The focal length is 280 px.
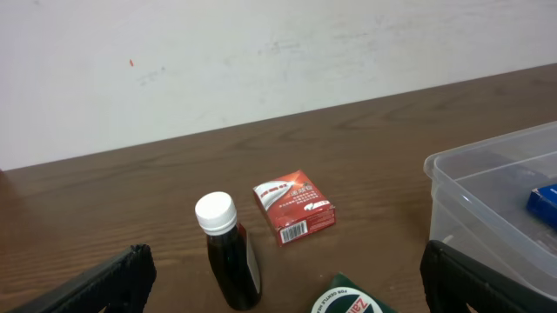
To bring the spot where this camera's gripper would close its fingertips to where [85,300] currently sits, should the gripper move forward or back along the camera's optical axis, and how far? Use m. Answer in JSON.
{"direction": "back", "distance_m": 0.031}

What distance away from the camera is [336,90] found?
0.604m

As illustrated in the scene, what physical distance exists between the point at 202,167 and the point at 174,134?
17.0cm

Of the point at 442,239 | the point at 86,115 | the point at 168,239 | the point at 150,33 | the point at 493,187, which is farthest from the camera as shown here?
the point at 86,115

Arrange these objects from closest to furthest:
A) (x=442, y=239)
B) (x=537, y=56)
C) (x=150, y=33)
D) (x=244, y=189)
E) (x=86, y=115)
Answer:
1. (x=442, y=239)
2. (x=244, y=189)
3. (x=150, y=33)
4. (x=86, y=115)
5. (x=537, y=56)

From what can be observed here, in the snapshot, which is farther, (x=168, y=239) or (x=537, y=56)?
(x=537, y=56)

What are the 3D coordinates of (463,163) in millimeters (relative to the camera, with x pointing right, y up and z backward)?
(172, -6, -264)

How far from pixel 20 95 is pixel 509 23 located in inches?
38.58

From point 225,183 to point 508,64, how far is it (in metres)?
0.665

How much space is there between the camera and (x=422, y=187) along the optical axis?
36.2cm

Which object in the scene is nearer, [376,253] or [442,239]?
[442,239]

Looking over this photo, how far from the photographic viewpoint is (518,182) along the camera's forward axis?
292mm

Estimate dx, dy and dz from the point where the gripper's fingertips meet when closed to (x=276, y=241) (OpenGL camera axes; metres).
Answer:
(-0.004, -0.063, -0.229)

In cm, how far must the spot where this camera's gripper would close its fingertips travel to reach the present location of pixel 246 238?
16.6

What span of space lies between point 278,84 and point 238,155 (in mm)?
180

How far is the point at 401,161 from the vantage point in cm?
41.6

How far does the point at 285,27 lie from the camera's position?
1.736 ft

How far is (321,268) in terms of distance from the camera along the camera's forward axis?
28.5 centimetres

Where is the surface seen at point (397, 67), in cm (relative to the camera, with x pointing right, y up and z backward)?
(24.6, 19.0, -59.3)

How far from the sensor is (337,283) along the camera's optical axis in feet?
0.845

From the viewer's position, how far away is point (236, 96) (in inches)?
23.03

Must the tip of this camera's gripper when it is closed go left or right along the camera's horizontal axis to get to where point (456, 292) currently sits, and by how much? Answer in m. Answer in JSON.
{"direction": "right", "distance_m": 0.049}

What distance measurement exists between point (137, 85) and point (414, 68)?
57.0 centimetres

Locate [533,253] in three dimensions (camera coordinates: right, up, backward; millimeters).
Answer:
(149, -57, -165)

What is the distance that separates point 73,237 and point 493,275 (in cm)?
46.6

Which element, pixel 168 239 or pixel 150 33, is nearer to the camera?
pixel 168 239

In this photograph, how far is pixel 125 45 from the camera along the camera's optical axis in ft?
1.685
